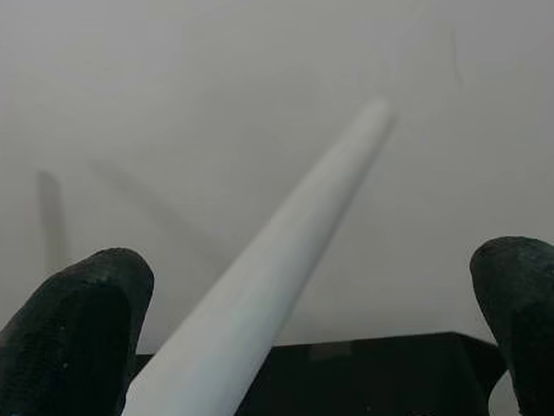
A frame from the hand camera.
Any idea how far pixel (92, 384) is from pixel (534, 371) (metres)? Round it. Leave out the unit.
0.06

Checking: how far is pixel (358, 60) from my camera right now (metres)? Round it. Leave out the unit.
0.48

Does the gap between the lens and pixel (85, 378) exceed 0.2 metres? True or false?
False.

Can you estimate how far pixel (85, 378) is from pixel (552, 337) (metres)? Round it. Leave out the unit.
0.07

